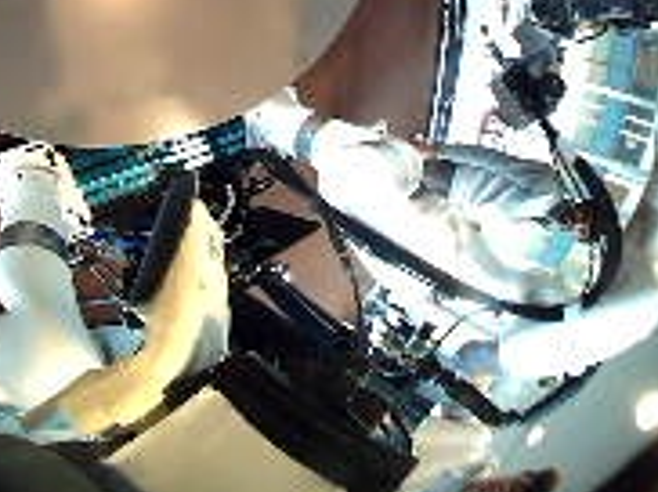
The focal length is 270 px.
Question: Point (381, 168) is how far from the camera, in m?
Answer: About 0.368m.

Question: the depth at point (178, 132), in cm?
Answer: About 32.2cm.

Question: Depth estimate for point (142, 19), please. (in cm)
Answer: About 18.8cm.

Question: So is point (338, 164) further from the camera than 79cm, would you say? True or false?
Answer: False.

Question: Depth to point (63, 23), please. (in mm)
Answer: About 135mm.

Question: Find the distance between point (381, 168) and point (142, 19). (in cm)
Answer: About 36.2cm.

